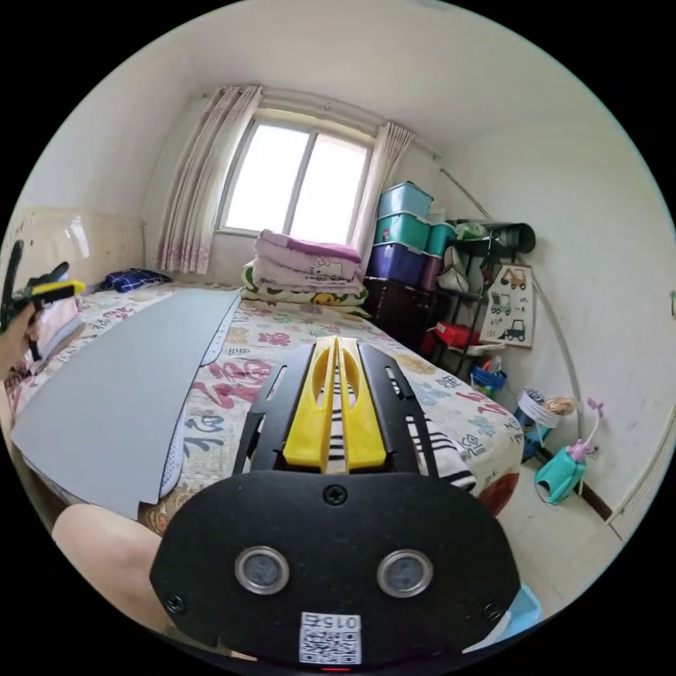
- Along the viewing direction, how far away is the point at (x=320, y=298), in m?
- 1.527 m from the camera.
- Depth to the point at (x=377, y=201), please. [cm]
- The point at (x=377, y=201) sits about 187.2 cm away.
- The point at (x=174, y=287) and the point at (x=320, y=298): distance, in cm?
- Approximately 131.1 cm.
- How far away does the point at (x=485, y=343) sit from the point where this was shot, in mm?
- About 1515 mm from the camera.
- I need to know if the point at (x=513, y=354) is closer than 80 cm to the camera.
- no
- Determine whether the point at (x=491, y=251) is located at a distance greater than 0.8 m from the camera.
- yes
